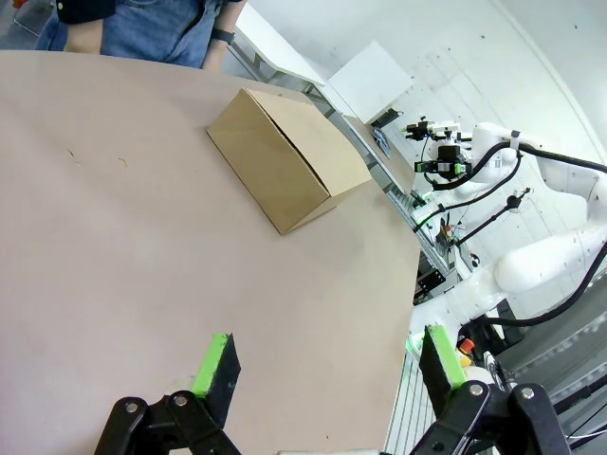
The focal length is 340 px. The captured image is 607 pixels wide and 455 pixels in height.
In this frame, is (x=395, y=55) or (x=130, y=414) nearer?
(x=130, y=414)

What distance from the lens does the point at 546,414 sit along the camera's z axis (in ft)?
0.222

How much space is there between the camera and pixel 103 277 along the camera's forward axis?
221 mm

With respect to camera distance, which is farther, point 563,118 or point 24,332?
point 563,118

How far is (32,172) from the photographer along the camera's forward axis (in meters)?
0.209

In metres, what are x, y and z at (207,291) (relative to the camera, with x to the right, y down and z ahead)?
(-0.085, 0.052, 0.293)

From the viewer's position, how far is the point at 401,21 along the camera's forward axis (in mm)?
2842

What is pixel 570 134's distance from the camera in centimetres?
260.8

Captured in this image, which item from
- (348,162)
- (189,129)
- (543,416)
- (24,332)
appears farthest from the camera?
(348,162)

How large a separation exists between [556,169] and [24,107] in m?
0.951

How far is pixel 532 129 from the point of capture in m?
2.753

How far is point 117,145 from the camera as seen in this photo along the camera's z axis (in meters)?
0.302

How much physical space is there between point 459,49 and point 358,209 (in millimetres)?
3024

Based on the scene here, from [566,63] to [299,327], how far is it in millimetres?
3597

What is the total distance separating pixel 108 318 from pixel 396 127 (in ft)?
11.116

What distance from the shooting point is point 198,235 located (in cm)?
32.6

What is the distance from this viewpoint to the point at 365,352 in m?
0.430

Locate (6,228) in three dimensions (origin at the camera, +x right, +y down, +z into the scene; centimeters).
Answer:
(-20.3, -0.3, 17.2)

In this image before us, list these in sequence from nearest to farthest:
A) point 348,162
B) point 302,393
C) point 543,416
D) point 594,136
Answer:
point 543,416 → point 302,393 → point 348,162 → point 594,136

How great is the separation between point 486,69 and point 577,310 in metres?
2.708

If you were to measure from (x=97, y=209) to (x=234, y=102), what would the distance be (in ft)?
0.779

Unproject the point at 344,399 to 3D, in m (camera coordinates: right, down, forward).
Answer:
(0.044, 0.181, 0.342)

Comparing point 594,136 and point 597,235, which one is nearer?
point 597,235
